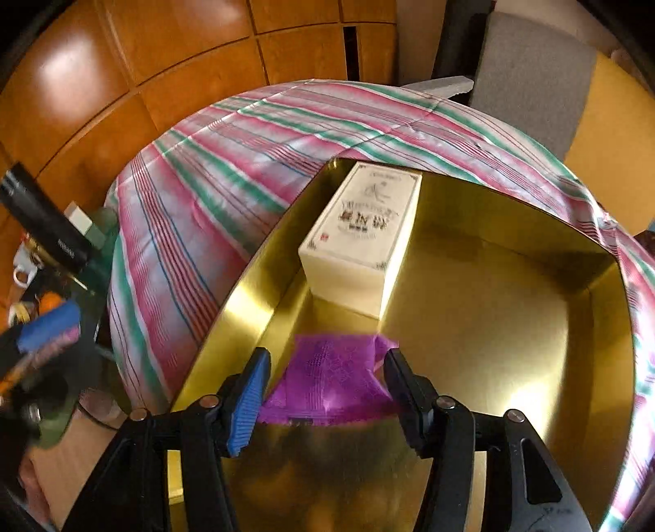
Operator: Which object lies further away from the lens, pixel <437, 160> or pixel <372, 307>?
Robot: Pixel <437, 160>
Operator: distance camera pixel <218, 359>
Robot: 0.126 m
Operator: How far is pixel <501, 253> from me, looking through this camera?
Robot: 0.179 m
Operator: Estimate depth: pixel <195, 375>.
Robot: 0.111 m
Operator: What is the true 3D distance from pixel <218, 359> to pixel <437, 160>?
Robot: 0.294 m
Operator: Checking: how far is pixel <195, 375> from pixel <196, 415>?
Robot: 0.052 m
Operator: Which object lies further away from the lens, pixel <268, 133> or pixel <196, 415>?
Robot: Pixel <268, 133>
